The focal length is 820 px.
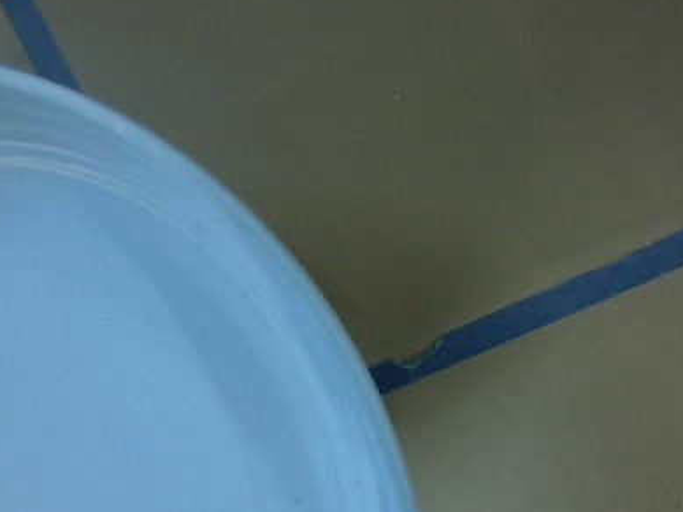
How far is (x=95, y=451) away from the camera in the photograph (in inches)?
7.14

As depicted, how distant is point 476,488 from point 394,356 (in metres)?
0.047

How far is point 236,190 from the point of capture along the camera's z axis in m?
0.235

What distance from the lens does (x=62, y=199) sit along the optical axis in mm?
176

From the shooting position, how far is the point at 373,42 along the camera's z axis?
0.224m

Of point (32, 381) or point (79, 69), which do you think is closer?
point (32, 381)

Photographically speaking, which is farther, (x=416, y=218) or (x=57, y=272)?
(x=416, y=218)

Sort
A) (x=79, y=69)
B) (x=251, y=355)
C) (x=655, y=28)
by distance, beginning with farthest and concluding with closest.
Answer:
(x=79, y=69) > (x=655, y=28) > (x=251, y=355)

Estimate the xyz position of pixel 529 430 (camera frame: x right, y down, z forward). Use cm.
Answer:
(5.5, 5.1, 23.4)

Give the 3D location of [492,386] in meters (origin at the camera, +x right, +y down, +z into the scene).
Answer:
(0.044, 0.038, 0.234)

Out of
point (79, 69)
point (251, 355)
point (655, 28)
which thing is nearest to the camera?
point (251, 355)

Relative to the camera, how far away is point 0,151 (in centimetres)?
17.9

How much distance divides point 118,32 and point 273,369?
0.119 metres

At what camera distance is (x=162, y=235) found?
16.5 cm

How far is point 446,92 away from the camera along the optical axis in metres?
0.223

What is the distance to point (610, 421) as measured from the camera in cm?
23.1

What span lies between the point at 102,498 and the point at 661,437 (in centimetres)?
15.2

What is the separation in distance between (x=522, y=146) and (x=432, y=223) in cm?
3.2

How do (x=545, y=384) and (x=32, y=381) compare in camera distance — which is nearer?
(x=32, y=381)

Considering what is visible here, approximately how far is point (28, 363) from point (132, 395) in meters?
0.025

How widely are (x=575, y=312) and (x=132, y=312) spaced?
12.2cm

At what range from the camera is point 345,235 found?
23.3 cm

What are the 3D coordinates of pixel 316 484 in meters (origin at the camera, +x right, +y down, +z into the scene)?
(-0.005, 0.048, 0.169)
